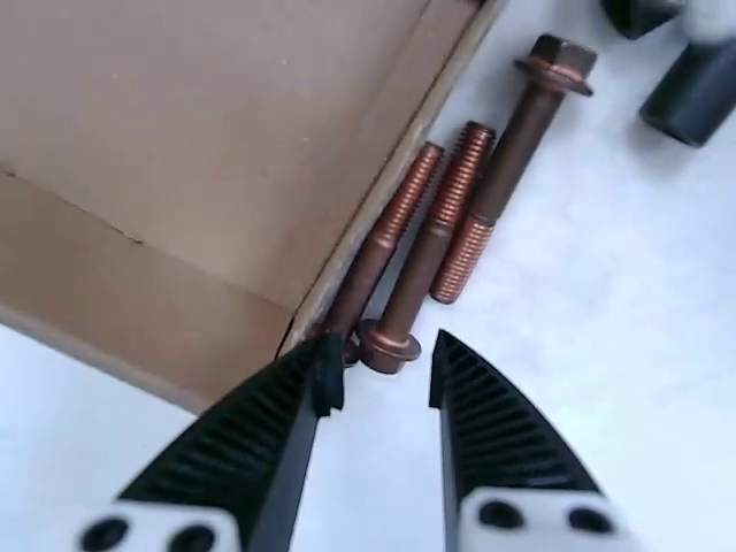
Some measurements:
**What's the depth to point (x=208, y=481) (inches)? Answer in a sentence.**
The z-distance from the camera to point (x=208, y=481) is 3.3in.

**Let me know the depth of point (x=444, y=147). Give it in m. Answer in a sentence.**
Point (x=444, y=147) is at a depth of 0.145m.

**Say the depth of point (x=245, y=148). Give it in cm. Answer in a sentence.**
The depth of point (x=245, y=148) is 14.8cm.

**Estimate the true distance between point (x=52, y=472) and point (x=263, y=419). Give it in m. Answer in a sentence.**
Between point (x=52, y=472) and point (x=263, y=419), the distance is 0.152m.

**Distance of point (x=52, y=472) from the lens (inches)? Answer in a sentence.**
In camera coordinates, point (x=52, y=472) has a depth of 7.9in.

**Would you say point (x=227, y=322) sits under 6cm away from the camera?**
No.

